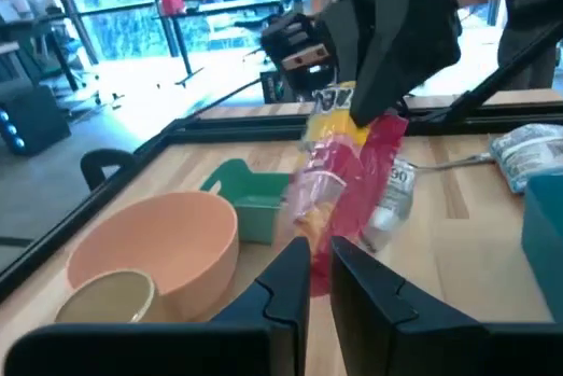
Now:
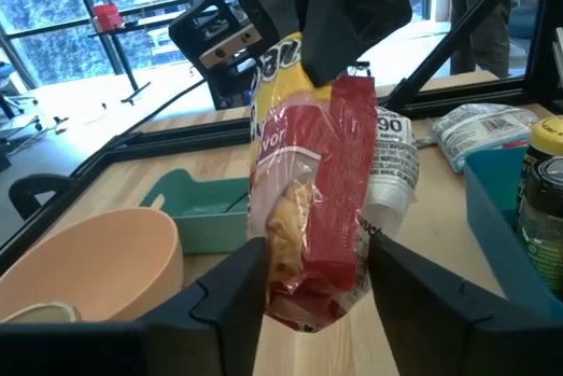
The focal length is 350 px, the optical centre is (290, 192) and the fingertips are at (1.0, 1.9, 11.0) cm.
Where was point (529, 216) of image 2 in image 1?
out of view
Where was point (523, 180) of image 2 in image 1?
out of view
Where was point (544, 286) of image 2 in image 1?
out of view
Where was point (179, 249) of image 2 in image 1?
[236, 235]
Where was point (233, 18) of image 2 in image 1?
[312, 33]
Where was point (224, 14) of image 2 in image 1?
[305, 28]
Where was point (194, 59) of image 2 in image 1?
[276, 62]
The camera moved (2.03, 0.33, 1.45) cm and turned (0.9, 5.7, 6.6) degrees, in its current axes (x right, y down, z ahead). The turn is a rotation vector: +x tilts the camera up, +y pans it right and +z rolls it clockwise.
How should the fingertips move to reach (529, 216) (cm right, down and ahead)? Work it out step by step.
In image 1: out of view, so can't triangulate
Depth by eye ≈ 23.3 cm
Right of the camera ≈ 16.1 cm
Down from the camera ≈ 1.6 cm
Offset = (right, down, depth) - fingertips = (16.1, 1.6, 23.3) - (1.0, 1.9, 11.0) = (15.1, -0.3, 12.3) cm
Between the fingers? no
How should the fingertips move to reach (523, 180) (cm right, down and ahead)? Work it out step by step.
In image 1: out of view, so can't triangulate
Depth by eye ≈ 27.8 cm
Right of the camera ≈ 18.7 cm
Down from the camera ≈ -0.9 cm
Offset = (right, down, depth) - fingertips = (18.7, -0.9, 27.8) - (1.0, 1.9, 11.0) = (17.7, -2.8, 16.8) cm
Between the fingers? no
